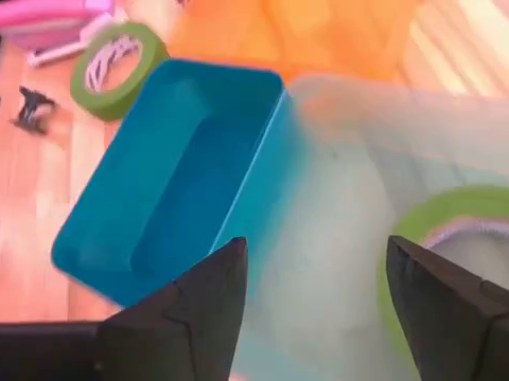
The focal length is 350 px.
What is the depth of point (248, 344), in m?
0.244
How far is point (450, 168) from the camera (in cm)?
24.6
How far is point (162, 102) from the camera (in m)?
0.295
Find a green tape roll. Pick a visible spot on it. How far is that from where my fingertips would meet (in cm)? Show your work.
Where the fingertips would meet: at (321, 251), depth ≈ 10.9 cm
Green tape roll: at (128, 37), depth ≈ 39.5 cm
Forward = object depth - fingertip depth = 39.5 - 10.9 = 28.6 cm
Right of the fingertips ≈ -19.4 cm
Down from the fingertips ≈ -19.9 cm
Straight-line distance = sqrt(forward^2 + right^2 + down^2) = sqrt(28.6^2 + (-19.4)^2 + (-19.9)^2) = 39.9 cm
